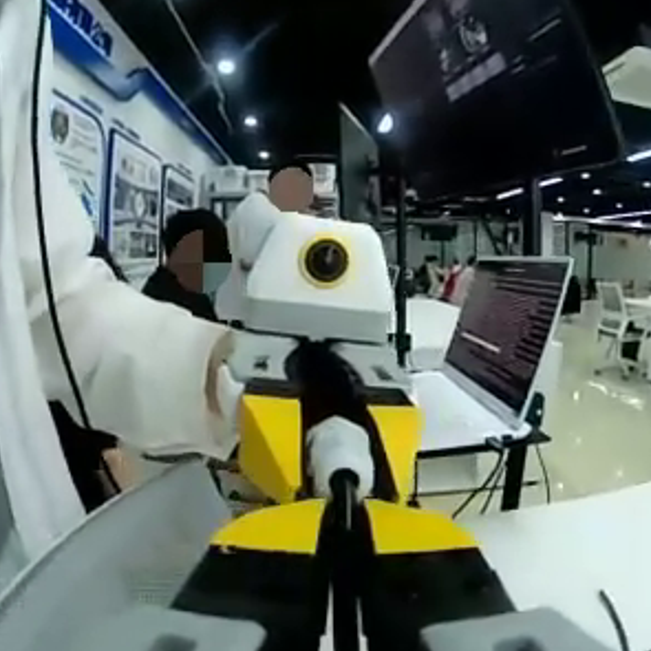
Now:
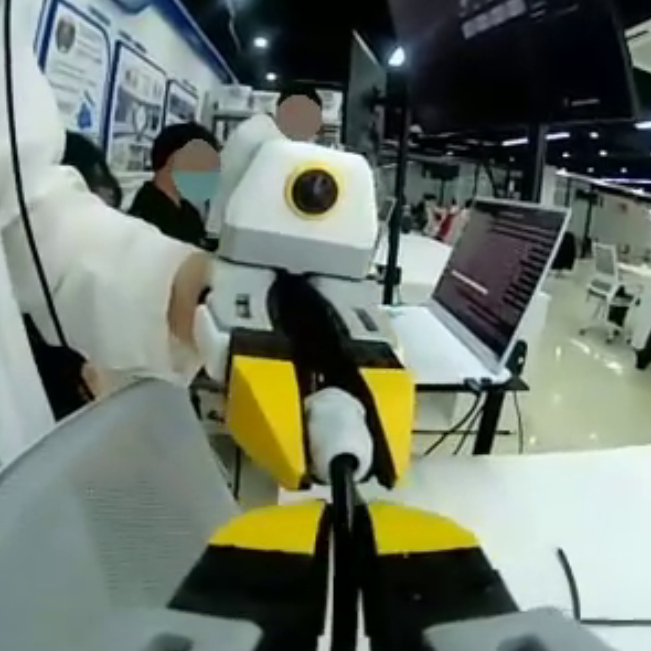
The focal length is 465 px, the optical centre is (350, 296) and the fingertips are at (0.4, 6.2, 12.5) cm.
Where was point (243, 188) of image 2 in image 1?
[261, 263]
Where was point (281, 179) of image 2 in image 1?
[295, 252]
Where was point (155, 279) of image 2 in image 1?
[190, 358]
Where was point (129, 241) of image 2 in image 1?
[162, 325]
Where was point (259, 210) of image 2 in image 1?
[276, 282]
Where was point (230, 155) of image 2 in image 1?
[242, 234]
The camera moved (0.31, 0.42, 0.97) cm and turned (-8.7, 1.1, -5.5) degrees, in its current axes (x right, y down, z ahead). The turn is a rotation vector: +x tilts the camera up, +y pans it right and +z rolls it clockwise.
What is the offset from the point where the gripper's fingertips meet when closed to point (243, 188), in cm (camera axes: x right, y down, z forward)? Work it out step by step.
In image 1: (261, 263)
Lens distortion: too large to triangulate
Estimated depth ~ 21.9 cm
Right of the camera ~ -5.2 cm
Down from the camera ~ -5.3 cm
From the fingertips = (right, down, depth) - fingertips = (-5.2, -5.3, 21.9) - (0.4, 6.2, 12.5) = (-5.6, -11.5, 9.4) cm
If I closed now, would that point be between the fingertips? no
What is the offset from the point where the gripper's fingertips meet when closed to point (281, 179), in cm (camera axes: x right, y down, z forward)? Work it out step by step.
In image 1: (295, 252)
Lens distortion: too large to triangulate
Estimated depth ~ 21.7 cm
Right of the camera ~ -3.3 cm
Down from the camera ~ -5.6 cm
From the fingertips = (right, down, depth) - fingertips = (-3.3, -5.6, 21.7) - (0.4, 6.2, 12.5) = (-3.7, -11.8, 9.2) cm
If I closed now, would that point be between the fingertips? no
